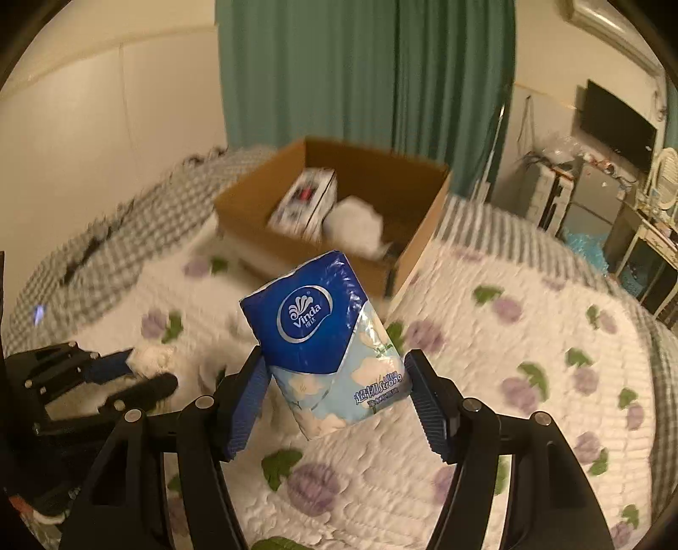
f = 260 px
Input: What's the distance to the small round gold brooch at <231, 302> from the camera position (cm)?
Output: I'd need a view that shows the small round gold brooch, and this one doesn't.
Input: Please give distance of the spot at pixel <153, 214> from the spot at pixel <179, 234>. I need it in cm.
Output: It comes to 6.5 centimeters.
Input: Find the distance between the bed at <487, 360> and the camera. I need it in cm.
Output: Its depth is about 21.7 centimeters.
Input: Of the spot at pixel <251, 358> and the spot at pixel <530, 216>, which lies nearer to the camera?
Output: Looks like the spot at pixel <251, 358>.
